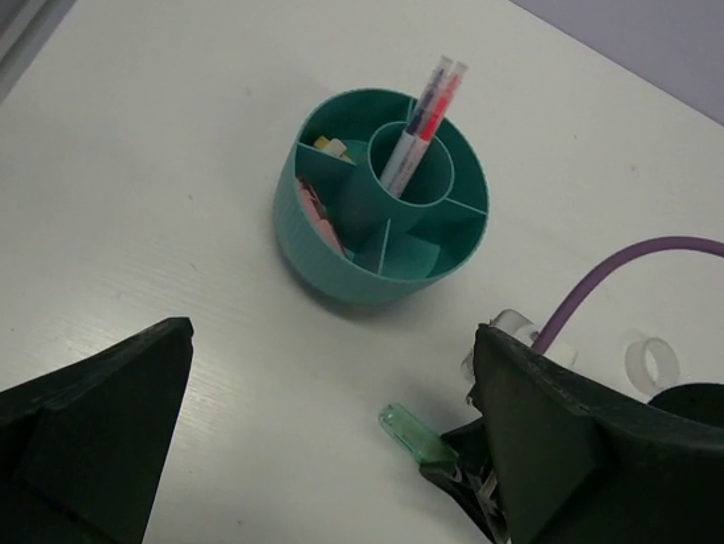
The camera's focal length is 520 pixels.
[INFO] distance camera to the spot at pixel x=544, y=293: 49.8 cm.
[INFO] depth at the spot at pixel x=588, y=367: 49.0 cm.
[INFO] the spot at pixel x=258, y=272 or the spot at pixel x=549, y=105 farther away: The spot at pixel x=549, y=105.
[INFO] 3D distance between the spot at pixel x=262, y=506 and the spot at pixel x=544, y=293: 31.5 cm.
